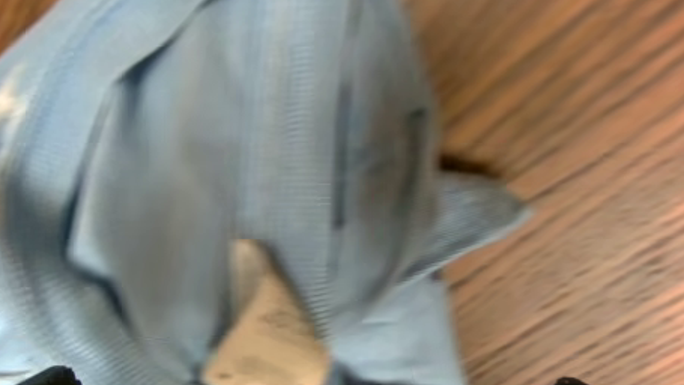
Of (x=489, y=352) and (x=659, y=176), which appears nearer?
(x=659, y=176)

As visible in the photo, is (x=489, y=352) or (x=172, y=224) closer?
(x=172, y=224)

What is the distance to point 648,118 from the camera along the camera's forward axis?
0.139 metres

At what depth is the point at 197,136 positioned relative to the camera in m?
0.137

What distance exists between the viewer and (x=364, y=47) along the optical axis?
0.136m

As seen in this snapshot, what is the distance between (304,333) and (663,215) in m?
0.111

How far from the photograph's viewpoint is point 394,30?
138mm

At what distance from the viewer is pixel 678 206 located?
0.145m

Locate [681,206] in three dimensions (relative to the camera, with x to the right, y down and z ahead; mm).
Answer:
(98, 4, 145)

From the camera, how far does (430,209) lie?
0.476 feet

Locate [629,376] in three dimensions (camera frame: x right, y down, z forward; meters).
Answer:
(0.096, 0.062, 0.164)

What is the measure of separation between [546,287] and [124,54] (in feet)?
0.474

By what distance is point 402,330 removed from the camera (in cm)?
15.4

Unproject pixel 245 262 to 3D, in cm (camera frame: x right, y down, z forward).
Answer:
(-2.8, 2.0, 14.1)

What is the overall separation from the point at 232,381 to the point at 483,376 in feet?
0.292

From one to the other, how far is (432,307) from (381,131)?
0.193 feet

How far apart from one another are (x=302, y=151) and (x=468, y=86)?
51 millimetres

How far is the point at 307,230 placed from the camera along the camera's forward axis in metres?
0.140

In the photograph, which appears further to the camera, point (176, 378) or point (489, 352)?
point (489, 352)

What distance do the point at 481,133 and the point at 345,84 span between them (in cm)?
4.3

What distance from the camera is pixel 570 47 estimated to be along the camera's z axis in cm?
13.6
